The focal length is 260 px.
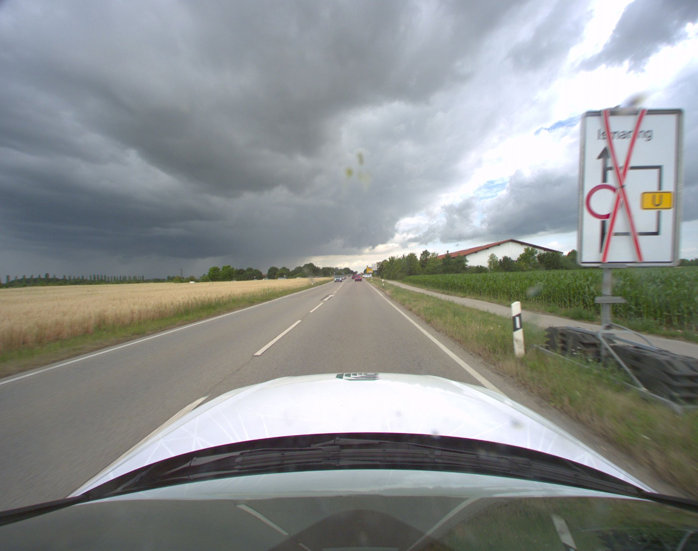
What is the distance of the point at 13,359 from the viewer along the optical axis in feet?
17.1

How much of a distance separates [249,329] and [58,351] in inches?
157

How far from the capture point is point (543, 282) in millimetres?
13062

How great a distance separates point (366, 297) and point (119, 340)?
13.2 m

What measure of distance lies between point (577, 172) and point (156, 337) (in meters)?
9.76

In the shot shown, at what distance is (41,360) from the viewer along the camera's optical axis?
524cm

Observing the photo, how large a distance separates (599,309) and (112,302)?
19.1 m

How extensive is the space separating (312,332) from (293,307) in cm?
672

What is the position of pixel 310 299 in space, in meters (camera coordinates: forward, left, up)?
(18.31, 3.05, -1.73)

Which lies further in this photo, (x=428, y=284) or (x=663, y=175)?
(x=428, y=284)

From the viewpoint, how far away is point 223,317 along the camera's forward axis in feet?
35.3

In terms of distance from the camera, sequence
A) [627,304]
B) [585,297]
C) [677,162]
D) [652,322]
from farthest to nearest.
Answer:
[585,297] → [627,304] → [652,322] → [677,162]

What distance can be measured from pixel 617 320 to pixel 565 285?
3346mm

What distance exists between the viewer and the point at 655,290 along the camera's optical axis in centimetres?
819

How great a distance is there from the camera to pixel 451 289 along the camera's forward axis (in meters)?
25.4

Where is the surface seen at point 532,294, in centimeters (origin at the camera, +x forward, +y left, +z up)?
(1379, -944, -107)

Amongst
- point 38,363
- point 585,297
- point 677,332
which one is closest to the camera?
point 38,363

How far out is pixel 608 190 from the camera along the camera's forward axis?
3501mm

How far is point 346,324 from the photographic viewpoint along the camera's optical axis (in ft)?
26.6

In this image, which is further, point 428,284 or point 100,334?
point 428,284

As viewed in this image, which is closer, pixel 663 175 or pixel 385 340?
pixel 663 175

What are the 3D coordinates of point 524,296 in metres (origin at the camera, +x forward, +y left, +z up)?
(14.55, -9.51, -1.25)

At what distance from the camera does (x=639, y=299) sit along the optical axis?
8560 millimetres
